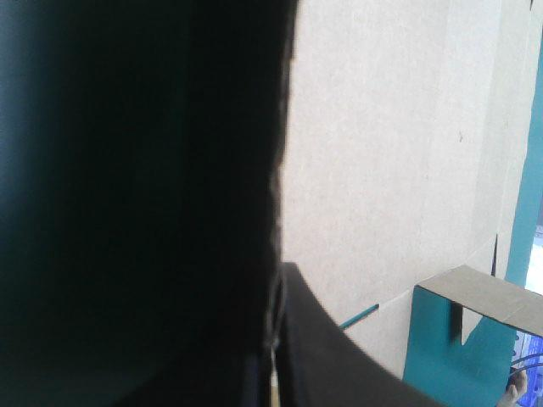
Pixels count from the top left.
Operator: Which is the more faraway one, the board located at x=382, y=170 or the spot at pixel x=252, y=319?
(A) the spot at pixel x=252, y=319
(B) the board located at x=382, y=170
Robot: (B) the board located at x=382, y=170
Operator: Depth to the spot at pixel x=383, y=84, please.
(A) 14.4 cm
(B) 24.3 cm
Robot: (B) 24.3 cm
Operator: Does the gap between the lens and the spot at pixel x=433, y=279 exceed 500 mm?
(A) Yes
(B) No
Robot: (B) No
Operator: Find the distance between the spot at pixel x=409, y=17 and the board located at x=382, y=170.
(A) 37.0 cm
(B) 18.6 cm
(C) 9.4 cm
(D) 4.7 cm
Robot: (C) 9.4 cm
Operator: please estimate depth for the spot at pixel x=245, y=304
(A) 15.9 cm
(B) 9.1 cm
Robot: (B) 9.1 cm
